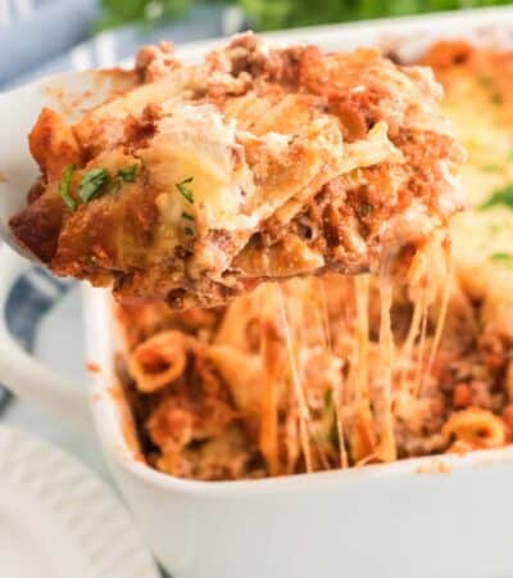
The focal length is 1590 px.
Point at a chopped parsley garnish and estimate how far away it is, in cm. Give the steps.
Position in the image: (67, 186)
Edges: (67, 167), (71, 210)
Apparent size = √((71 − 67)² + (210 − 167)²) = 43 px
Actual size ≈ 1.1 cm
Depth = focal length × actual size ÷ apparent size = 1590 × 1.1 ÷ 43 = 40.7 cm
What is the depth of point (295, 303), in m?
0.529
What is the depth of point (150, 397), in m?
0.518
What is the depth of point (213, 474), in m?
0.496
